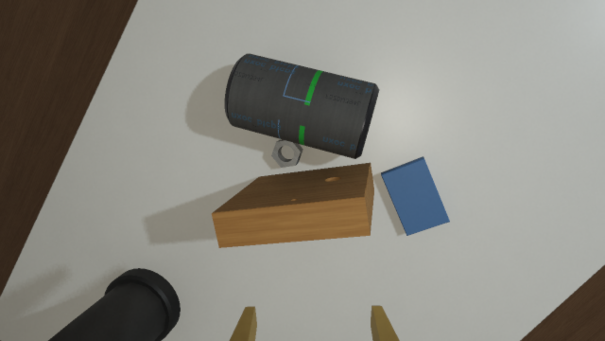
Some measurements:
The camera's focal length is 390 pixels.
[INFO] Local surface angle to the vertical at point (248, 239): 90 deg
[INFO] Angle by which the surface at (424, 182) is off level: 0 deg
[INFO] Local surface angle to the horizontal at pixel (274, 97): 9 deg
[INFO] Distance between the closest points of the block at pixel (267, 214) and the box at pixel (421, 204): 8 millimeters
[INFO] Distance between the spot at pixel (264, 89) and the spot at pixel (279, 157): 85 millimeters
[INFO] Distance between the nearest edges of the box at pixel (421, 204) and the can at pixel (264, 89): 32 millimeters
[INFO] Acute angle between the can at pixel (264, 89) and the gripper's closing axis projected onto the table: 14 deg
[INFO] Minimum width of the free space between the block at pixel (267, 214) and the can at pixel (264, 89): 12 millimeters
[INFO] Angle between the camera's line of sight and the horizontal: 72 deg
